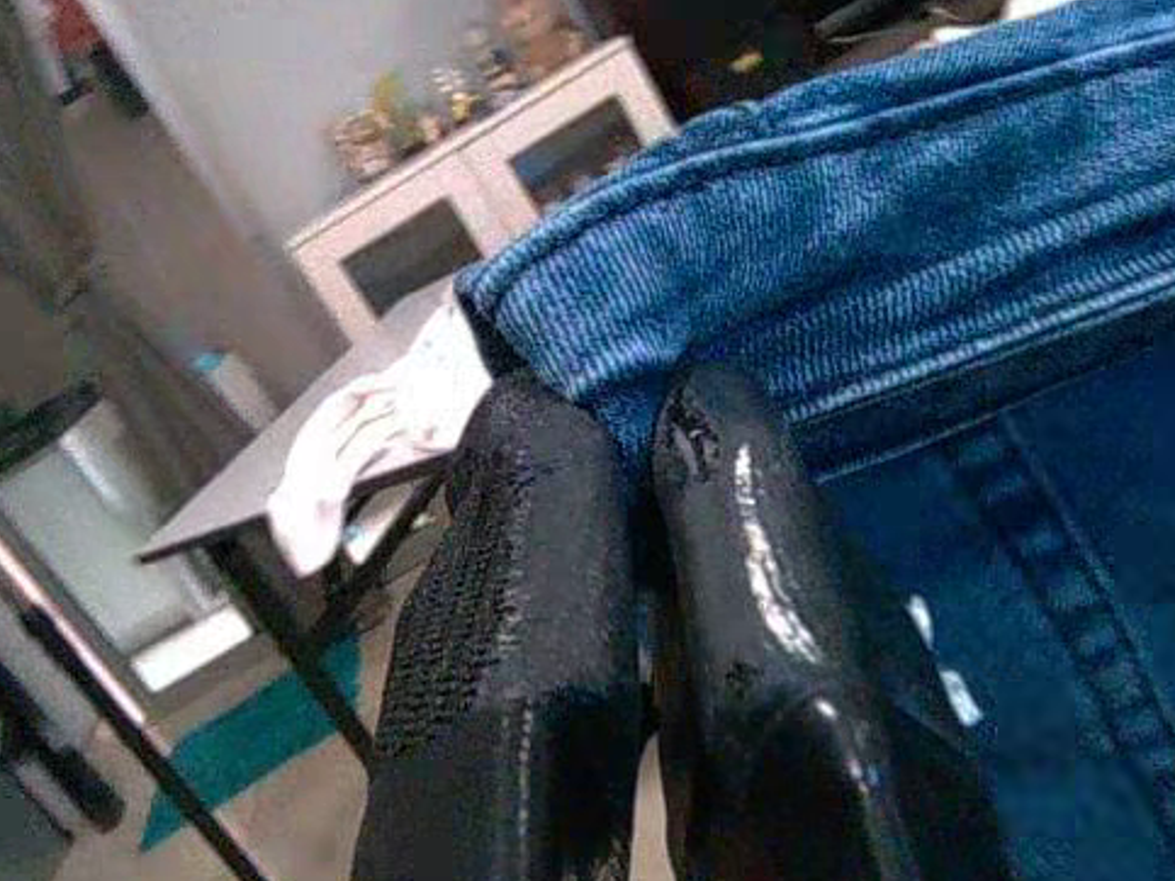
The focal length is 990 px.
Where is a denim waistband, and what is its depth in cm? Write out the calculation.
Pixel: (896, 222)
Edges: (864, 69), (958, 366)
Apparent span = sqrt((958 - 864)^2 + (366 - 69)^2) = 312 px
Actual span: about 3.5 cm
Depth = focal length * actual span / apparent span = 990 * 3.5 / 312 = 11.1 cm
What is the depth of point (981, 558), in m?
0.12
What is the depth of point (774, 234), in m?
0.10
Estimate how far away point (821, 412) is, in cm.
10.5
